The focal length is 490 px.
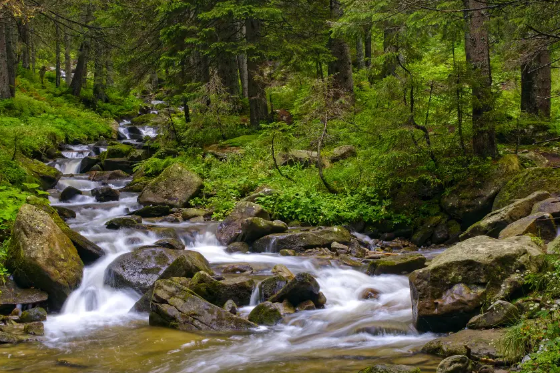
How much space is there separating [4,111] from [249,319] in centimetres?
1868

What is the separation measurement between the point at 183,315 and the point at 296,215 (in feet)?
19.1

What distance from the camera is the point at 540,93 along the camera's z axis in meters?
15.9

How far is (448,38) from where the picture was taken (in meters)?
16.9

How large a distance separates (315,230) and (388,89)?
377 cm

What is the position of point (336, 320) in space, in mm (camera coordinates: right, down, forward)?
(895, 2116, 7762)

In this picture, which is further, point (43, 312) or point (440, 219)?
point (440, 219)

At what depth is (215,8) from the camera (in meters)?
17.9

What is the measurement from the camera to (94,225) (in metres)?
12.3

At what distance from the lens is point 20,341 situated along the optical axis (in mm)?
6705

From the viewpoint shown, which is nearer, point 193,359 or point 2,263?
point 193,359

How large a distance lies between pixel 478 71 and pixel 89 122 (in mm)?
19340

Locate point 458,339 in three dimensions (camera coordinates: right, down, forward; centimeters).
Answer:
(211, 181, 582)

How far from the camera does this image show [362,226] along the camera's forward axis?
482 inches

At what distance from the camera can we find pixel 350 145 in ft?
55.4

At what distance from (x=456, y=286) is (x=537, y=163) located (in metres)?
8.12

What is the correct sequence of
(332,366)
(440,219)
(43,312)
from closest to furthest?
1. (332,366)
2. (43,312)
3. (440,219)

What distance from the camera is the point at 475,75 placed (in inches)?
436

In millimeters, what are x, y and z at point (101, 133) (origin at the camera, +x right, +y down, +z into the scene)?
(-8764, -2627, 24044)

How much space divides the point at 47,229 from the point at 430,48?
2660cm

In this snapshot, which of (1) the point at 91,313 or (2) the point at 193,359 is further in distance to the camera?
(1) the point at 91,313

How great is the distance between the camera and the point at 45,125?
21500 mm

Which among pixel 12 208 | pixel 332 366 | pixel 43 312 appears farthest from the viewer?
pixel 12 208
